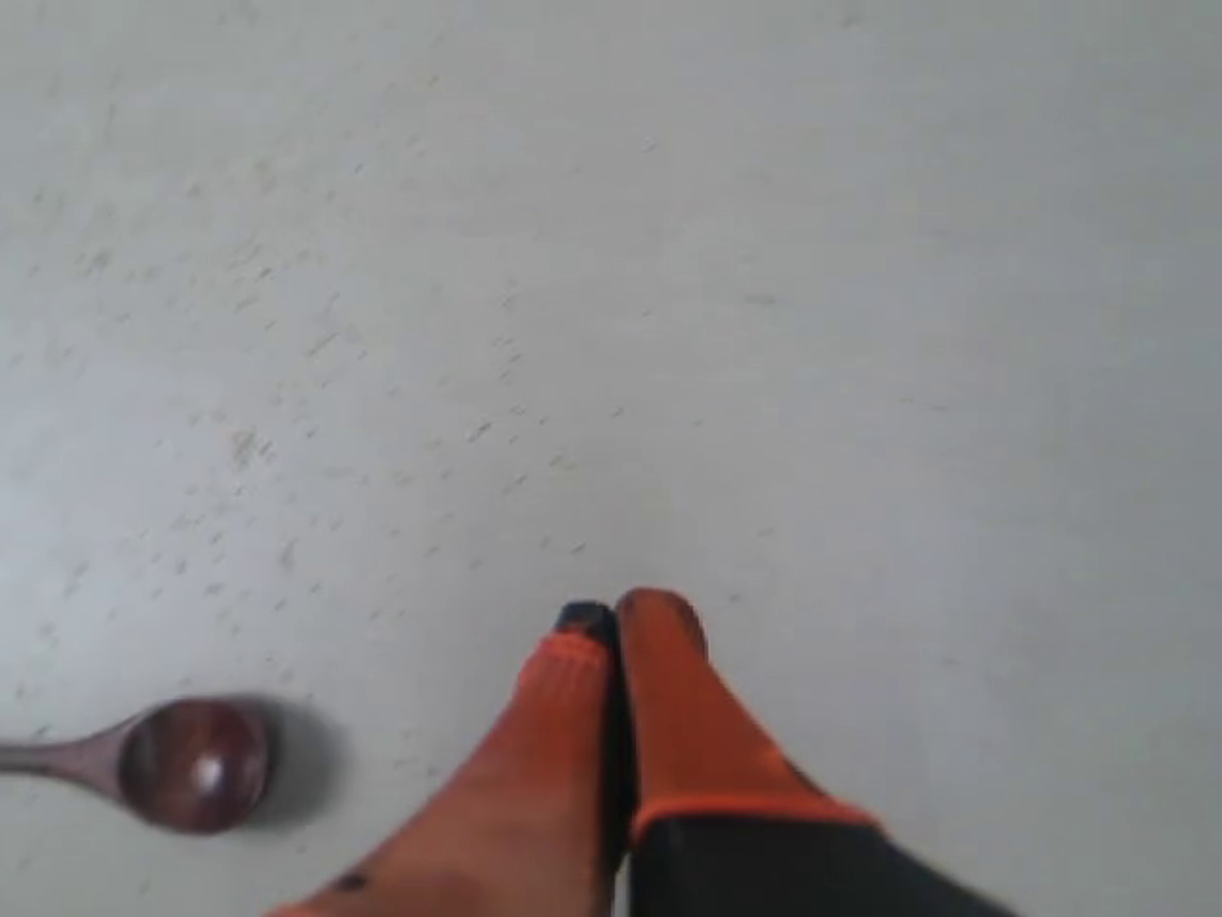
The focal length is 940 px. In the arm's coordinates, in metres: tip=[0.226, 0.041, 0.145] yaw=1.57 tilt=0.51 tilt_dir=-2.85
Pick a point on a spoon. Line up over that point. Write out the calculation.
Spoon: pixel (184, 765)
Where the gripper would land: (689, 605)
Error right in the image ~ -0.141 m
Error up in the image ~ -0.047 m
Image right, in the arm's axes = (cos(yaw), sin(yaw)) = (cos(1.57), sin(1.57)) = (0.001, 1.000)
Image up, in the arm's axes = (-sin(yaw), cos(yaw)) = (-1.000, 0.001)
Move = error right * image right + error up * image up = -0.141 * (0.001, 1.000) + (-0.047) * (-1.000, 0.001) = (0.047, -0.141) m
Goal = tip + move = (0.226, 0.041) + (0.047, -0.141) = (0.273, -0.100) m
Length of the move = sqrt(0.047**2 + (-0.141)**2) = 0.149 m
Lined up before moving (within 0.02 m)? 0.149 >= 0.02, so no
